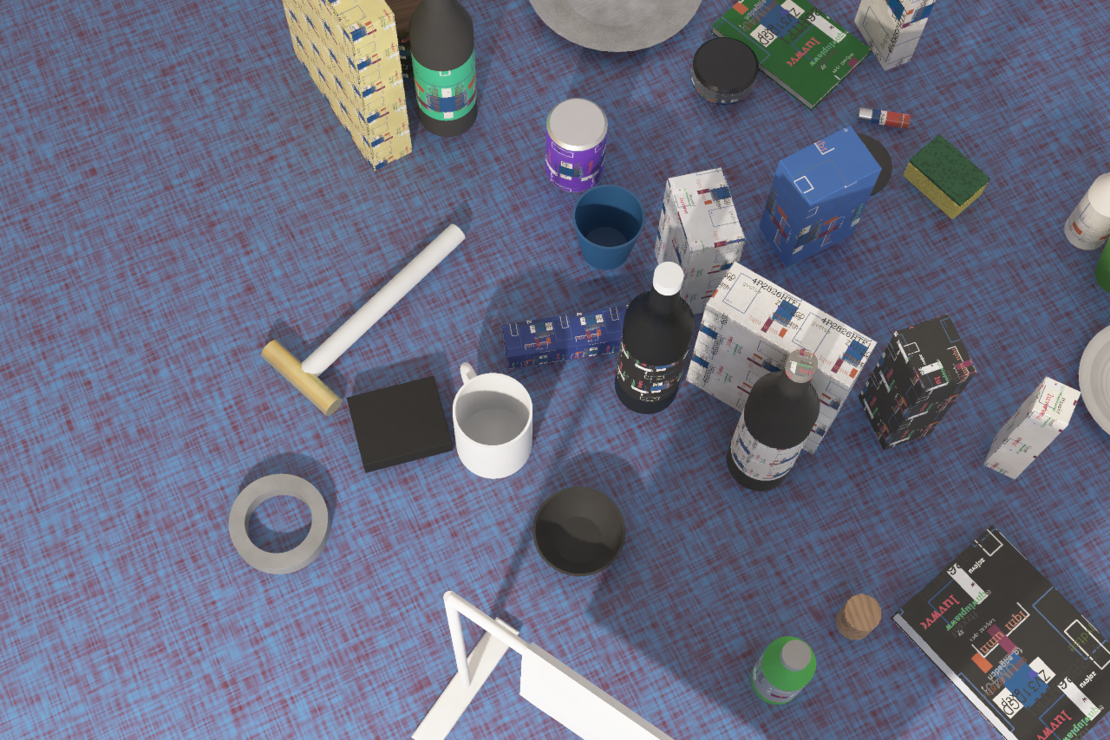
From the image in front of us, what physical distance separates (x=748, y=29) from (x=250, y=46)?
0.653m

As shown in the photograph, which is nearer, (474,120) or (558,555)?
(558,555)

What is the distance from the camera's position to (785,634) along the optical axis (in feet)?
5.570

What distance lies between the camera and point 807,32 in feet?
6.515

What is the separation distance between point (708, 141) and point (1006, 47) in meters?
0.428

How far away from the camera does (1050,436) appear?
1.639 meters

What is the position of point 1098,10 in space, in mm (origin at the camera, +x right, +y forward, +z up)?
(727, 2025, 481)

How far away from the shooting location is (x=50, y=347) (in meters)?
1.811

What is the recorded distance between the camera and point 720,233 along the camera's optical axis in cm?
168.1

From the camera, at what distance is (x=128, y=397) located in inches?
70.44

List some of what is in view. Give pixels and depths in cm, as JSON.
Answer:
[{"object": "bottle", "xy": [783, 670], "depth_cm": 156.6}, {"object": "can", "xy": [576, 145], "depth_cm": 180.4}]

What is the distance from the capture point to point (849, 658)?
1.689m

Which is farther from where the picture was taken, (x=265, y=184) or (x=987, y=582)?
(x=265, y=184)

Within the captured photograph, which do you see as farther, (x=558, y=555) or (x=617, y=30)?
(x=617, y=30)

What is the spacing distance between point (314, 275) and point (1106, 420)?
0.965 meters

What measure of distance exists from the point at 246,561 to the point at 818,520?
25.76 inches

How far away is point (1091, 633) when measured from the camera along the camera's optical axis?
65.90 inches

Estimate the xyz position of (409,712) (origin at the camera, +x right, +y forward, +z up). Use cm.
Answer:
(-15.9, 165.7, -37.6)
